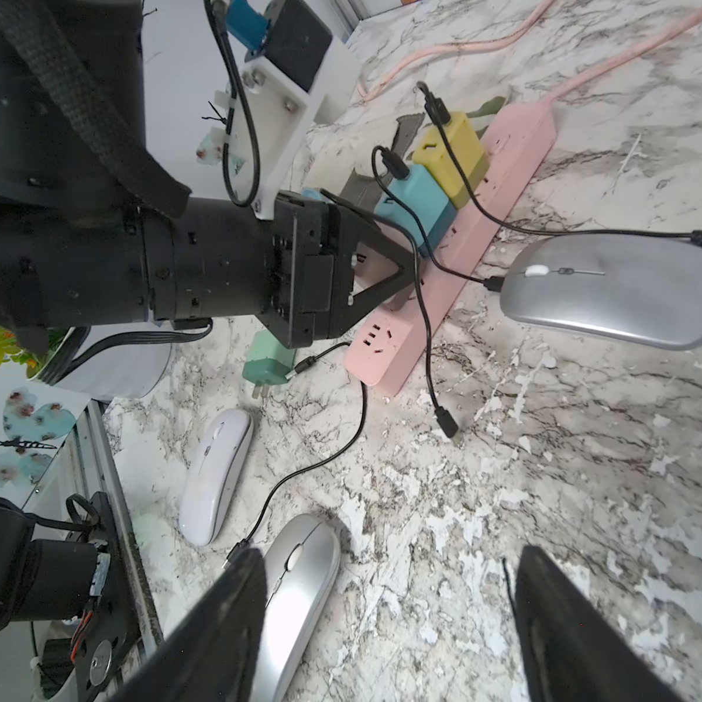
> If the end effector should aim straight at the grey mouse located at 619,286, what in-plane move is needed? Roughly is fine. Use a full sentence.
You point straight at the grey mouse located at 619,286 after moving 13 centimetres right and 2 centimetres up.
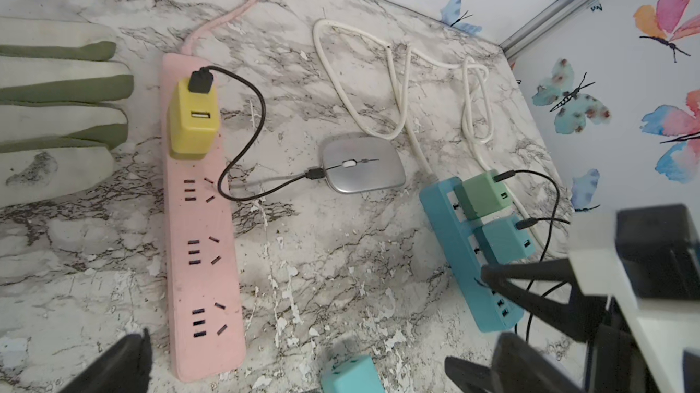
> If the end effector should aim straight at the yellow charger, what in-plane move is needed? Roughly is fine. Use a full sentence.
You point straight at the yellow charger after moving 8 centimetres left and 0 centimetres up.
